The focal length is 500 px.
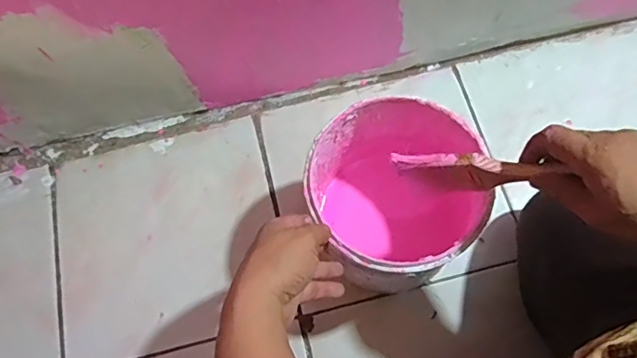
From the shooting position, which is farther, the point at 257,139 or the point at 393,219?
the point at 257,139

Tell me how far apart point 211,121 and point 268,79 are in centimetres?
10.1

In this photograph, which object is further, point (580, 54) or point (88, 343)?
point (580, 54)

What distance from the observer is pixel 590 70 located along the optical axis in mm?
702

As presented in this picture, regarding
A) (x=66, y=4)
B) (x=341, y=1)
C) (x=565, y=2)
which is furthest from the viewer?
(x=565, y=2)

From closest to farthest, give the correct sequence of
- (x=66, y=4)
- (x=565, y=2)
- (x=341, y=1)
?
(x=66, y=4), (x=341, y=1), (x=565, y=2)

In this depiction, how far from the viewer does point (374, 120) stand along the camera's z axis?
1.855 ft

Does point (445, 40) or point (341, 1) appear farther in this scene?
point (445, 40)

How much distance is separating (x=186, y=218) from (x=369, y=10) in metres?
0.35

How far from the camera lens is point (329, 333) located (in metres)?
0.61

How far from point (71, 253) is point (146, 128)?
0.20 metres

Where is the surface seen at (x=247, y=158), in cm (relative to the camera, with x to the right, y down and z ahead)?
(-9.8, -2.8, 69.5)

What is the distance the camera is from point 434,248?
60.1 cm

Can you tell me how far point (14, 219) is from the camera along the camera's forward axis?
0.67m

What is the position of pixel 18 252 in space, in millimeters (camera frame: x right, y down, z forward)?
(-391, 96, 657)

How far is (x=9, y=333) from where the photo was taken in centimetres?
62.6

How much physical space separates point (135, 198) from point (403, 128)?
37.5 centimetres

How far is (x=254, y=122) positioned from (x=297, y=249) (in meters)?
0.38

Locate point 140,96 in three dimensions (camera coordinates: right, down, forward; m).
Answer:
(-0.237, -0.110, 0.670)

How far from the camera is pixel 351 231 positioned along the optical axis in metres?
0.62

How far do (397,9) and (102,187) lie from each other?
454 mm

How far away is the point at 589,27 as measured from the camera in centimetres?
72.3

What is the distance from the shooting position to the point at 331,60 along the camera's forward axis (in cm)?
68.8
